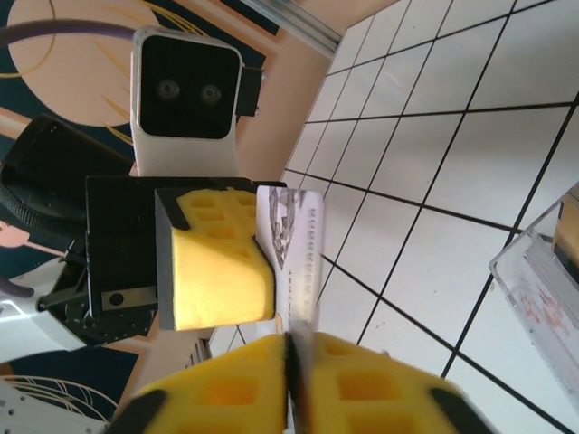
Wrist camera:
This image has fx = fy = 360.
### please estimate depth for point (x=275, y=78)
It's about 75.4 centimeters away.

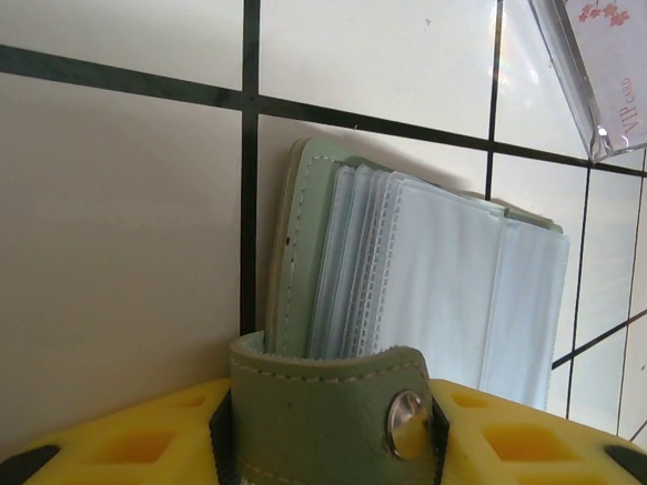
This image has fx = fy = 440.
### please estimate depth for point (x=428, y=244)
It's about 11.3 centimeters away.

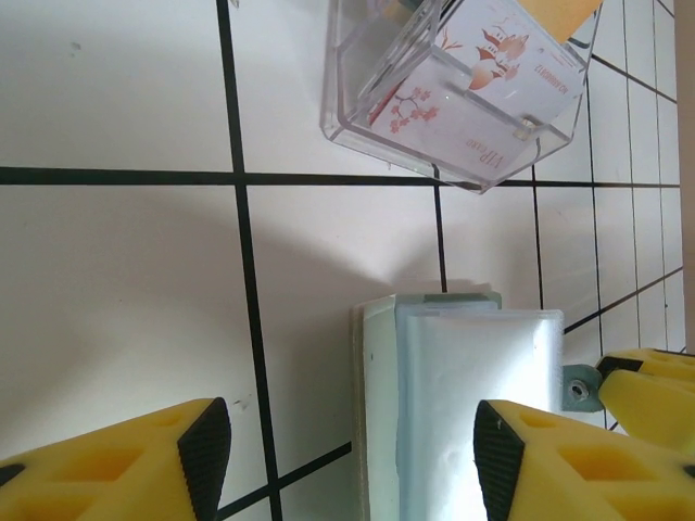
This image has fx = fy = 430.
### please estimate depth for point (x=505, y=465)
It's about 7.7 centimeters away.

